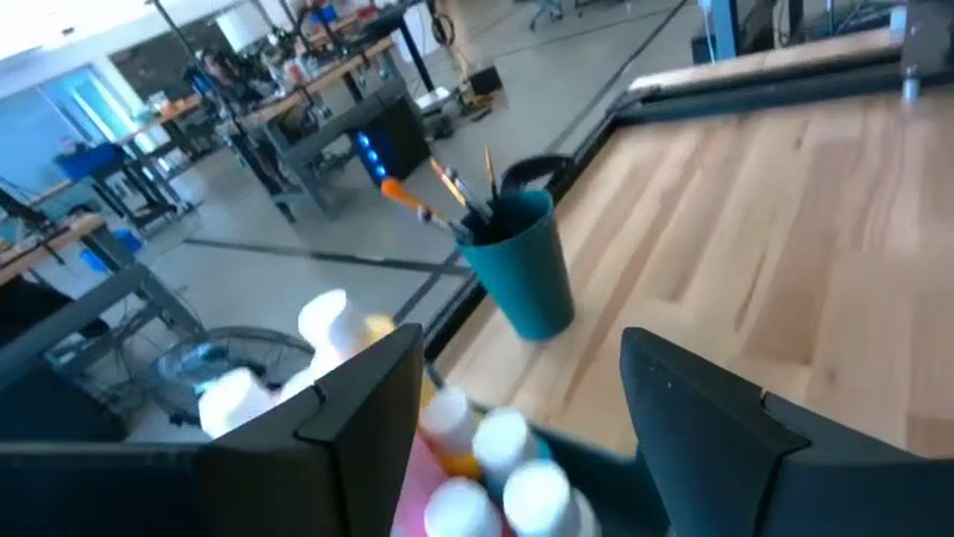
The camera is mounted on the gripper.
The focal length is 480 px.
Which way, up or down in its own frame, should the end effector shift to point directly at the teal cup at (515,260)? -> In the tool frame, pointing straight at the teal cup at (515,260) requires the gripper to move down.
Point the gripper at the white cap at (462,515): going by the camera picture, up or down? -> Move the hand down.
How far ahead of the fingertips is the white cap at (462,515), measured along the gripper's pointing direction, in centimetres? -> Roughly 5.0 centimeters ahead of the tips.
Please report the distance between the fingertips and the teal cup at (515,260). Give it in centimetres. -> The fingertips are 23.9 centimeters from the teal cup at (515,260).
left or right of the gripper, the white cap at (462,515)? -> Going by the photo, left.
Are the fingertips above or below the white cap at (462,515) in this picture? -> The fingertips appear above the white cap at (462,515) in the picture.
